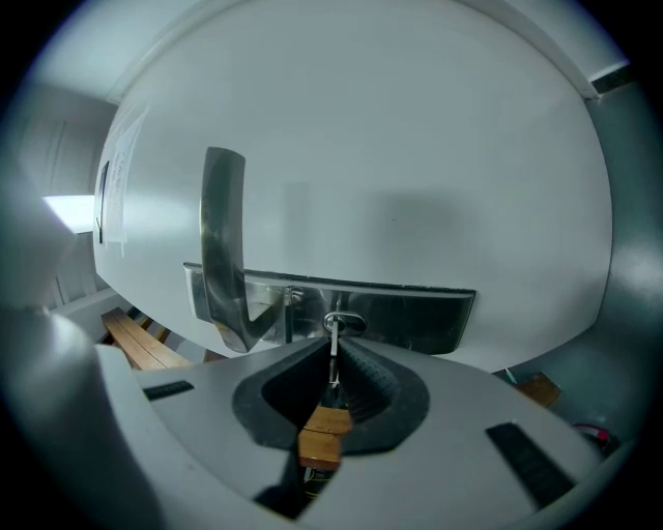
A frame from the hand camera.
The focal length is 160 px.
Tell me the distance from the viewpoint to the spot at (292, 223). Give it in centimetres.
13.8 centimetres
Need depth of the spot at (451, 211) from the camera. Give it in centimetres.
12.2 centimetres
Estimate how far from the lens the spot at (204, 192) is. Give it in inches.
2.9 inches
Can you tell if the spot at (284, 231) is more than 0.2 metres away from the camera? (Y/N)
N
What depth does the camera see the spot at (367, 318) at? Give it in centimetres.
14.0 centimetres
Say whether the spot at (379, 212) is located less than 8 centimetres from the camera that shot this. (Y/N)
N
